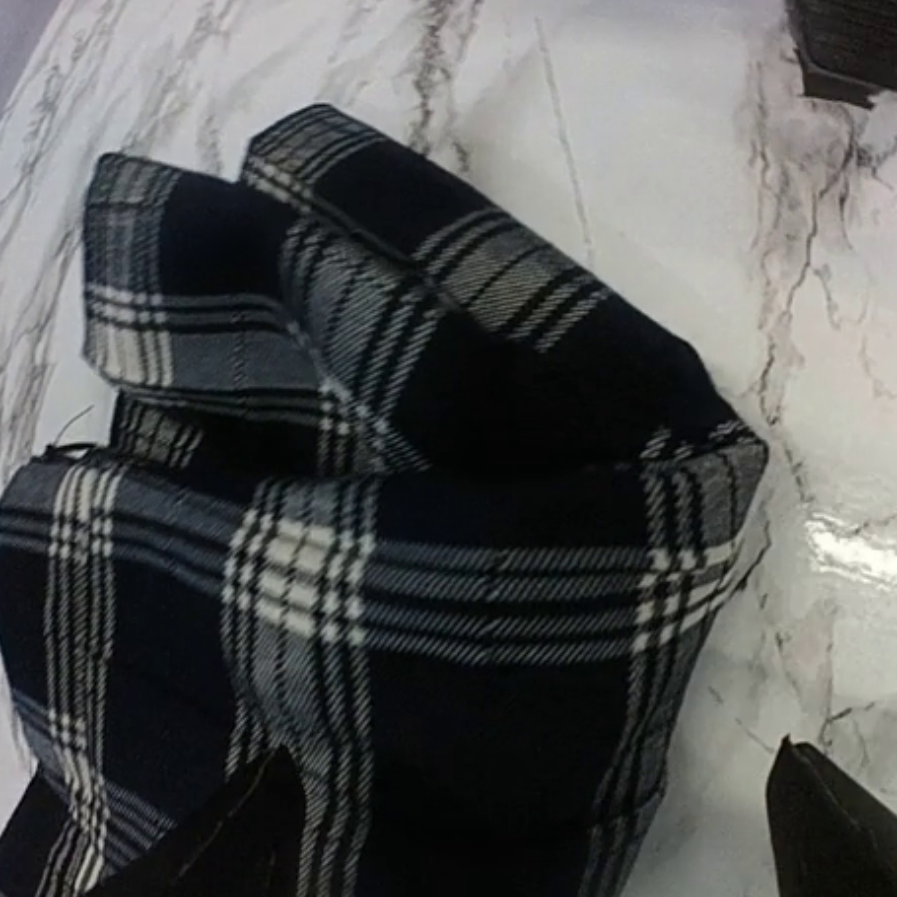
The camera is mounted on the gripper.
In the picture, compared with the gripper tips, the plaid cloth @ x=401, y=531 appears higher.
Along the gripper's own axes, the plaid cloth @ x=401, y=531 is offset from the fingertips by 22 mm to the left, 30 mm up and 28 mm forward.
